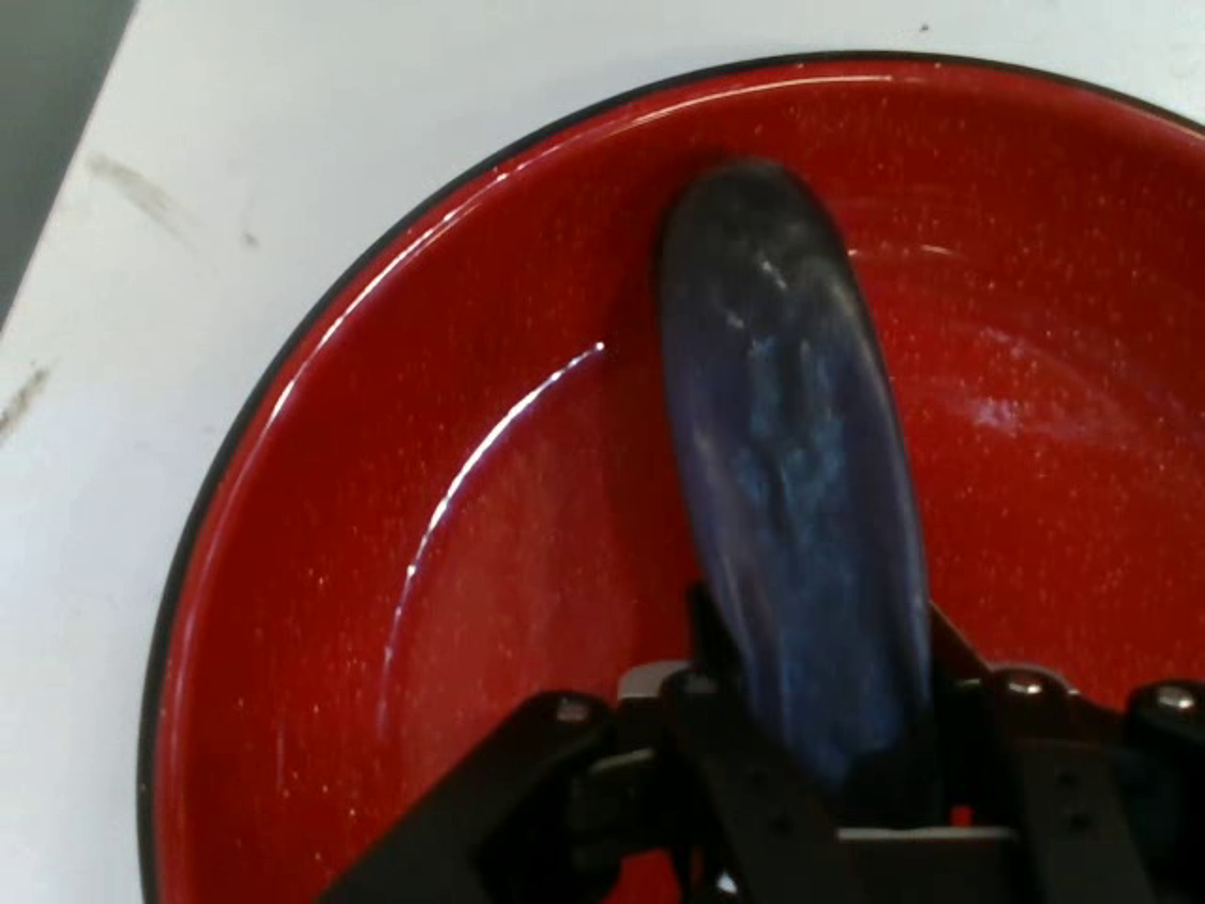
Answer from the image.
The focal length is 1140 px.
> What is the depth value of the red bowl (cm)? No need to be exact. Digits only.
23
